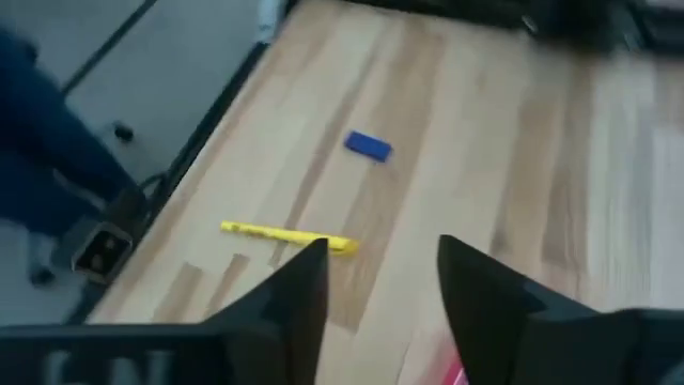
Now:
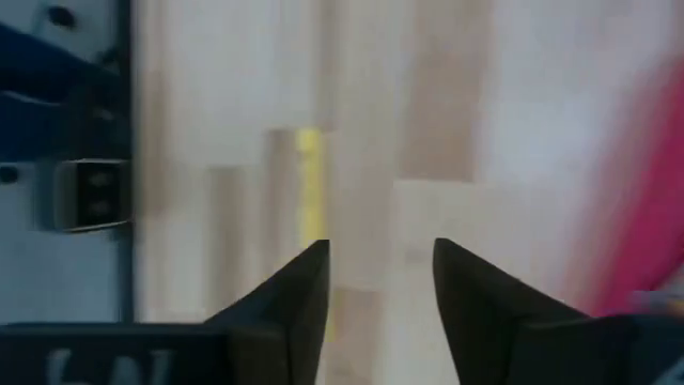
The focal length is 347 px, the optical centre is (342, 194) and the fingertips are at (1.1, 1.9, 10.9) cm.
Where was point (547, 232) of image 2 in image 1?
out of view
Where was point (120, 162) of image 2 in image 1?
[129, 240]
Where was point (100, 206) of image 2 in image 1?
[98, 262]
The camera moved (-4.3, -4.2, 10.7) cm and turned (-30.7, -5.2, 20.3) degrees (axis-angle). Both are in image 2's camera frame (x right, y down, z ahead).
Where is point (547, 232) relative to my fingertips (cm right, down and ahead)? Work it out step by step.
Match in image 1: out of view, so can't triangulate
Estimated depth ≈ 20.3 cm
Right of the camera = (x − centre x) × depth ÷ focal length = (547 − 342) × 20.3 ÷ 347 = 12.0 cm
Down from the camera = (y − centre y) × depth ÷ focal length = (232 − 194) × 20.3 ÷ 347 = 2.2 cm
Offset = (right, down, depth) − fingertips = (12.0, 2.2, 20.3) − (1.1, 1.9, 10.9) = (10.9, 0.3, 9.4) cm
If I closed now, would that point be between the fingertips? no
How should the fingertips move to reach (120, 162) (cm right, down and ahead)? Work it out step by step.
Match in image 1: (129, 240)
Lens distortion: too large to triangulate
Estimated depth ≈ 22.7 cm
Right of the camera ≈ -14.7 cm
Down from the camera ≈ -2.1 cm
Offset = (right, down, depth) − fingertips = (-14.7, -2.1, 22.7) − (1.1, 1.9, 10.9) = (-15.8, -4.0, 11.8) cm
If I closed now, would that point be between the fingertips? no
